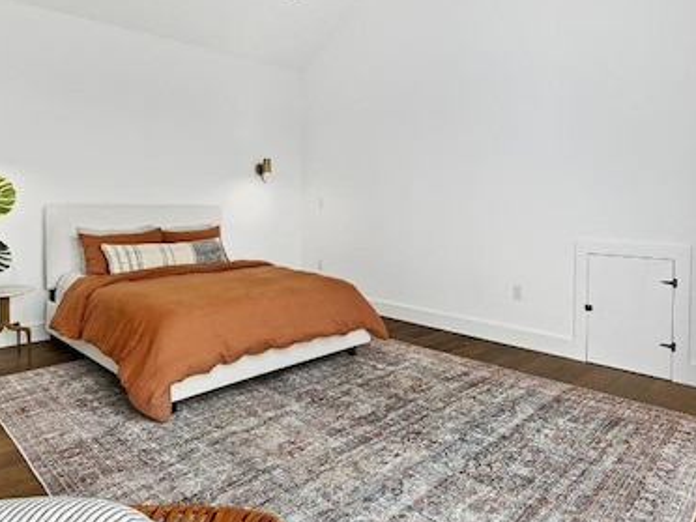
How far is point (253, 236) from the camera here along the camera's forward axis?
5925mm

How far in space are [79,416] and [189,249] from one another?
6.07 ft

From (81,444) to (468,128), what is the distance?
140 inches

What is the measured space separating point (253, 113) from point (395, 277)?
2.34 meters

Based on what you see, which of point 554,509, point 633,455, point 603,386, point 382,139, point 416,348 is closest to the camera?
point 554,509

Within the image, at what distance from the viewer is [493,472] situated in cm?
244

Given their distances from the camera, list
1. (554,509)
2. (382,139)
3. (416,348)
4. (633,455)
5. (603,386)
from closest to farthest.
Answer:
(554,509) → (633,455) → (603,386) → (416,348) → (382,139)

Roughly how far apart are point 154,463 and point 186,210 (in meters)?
3.11

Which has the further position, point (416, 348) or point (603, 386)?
point (416, 348)

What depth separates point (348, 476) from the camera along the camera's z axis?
2.40 m

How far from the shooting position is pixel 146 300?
3282 mm

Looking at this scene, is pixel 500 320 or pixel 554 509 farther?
pixel 500 320

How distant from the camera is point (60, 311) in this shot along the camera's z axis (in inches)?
153

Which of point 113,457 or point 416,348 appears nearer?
point 113,457

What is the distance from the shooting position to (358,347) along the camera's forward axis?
4167 mm

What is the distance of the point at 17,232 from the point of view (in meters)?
4.27

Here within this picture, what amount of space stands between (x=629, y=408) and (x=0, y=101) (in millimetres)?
4810

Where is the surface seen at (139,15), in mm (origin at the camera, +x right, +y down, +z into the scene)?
(-1827, -2154, 4580)

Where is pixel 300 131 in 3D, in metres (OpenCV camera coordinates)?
(-0.55, -1.51, 6.18)

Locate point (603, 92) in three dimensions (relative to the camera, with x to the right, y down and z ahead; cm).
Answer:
(181, -120, 374)

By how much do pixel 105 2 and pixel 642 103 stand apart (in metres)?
4.22

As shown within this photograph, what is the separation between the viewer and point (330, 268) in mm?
5982

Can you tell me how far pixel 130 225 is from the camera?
478cm
